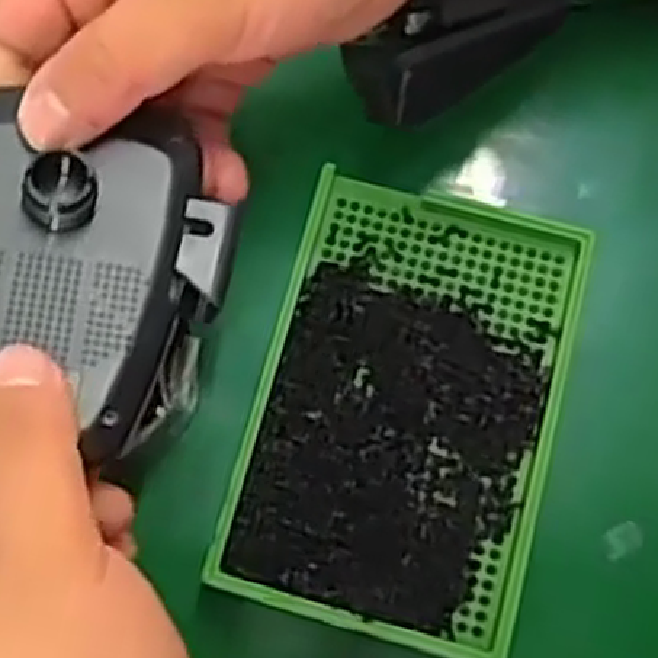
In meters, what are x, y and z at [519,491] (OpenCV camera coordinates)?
(0.058, 0.049, 0.360)

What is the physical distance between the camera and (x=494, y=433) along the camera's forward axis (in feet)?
1.191

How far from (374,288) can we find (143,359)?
0.343ft

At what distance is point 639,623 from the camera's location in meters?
0.374

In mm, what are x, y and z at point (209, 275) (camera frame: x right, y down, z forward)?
(-31, -14, 301)

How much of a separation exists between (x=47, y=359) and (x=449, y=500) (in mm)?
138

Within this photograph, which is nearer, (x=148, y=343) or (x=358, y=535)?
(x=148, y=343)

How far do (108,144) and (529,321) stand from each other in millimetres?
150

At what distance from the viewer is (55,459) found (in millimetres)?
261

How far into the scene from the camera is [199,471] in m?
0.390

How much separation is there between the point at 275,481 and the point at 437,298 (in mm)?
79

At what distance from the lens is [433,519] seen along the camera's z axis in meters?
0.356

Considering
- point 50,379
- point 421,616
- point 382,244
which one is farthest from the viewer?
point 382,244

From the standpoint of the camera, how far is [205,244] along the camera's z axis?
303 millimetres

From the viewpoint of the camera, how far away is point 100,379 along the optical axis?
287mm

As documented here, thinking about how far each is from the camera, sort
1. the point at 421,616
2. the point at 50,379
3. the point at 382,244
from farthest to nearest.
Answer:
the point at 382,244 > the point at 421,616 > the point at 50,379

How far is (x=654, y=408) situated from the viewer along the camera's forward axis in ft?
1.316

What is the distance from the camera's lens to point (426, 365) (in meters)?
0.359

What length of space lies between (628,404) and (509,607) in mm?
91

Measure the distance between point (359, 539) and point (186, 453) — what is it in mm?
72

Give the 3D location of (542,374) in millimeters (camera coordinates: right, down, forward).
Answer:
(66, 14, 367)

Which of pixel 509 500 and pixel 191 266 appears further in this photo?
pixel 509 500

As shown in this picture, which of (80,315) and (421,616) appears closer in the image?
(80,315)
